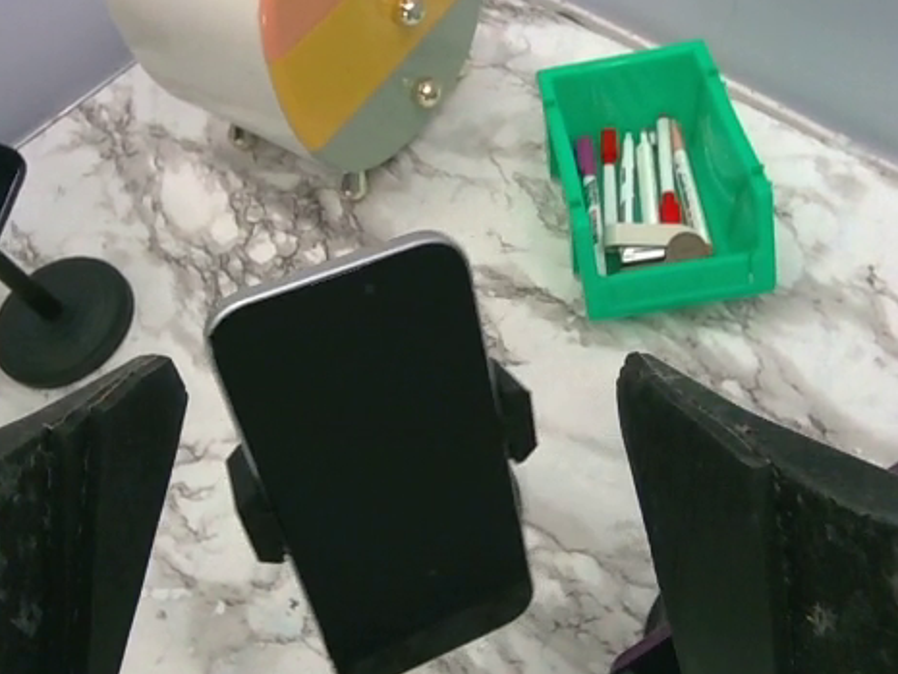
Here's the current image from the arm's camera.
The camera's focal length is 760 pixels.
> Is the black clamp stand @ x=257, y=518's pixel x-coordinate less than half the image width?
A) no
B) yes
B
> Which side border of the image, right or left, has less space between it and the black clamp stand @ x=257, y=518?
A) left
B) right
A
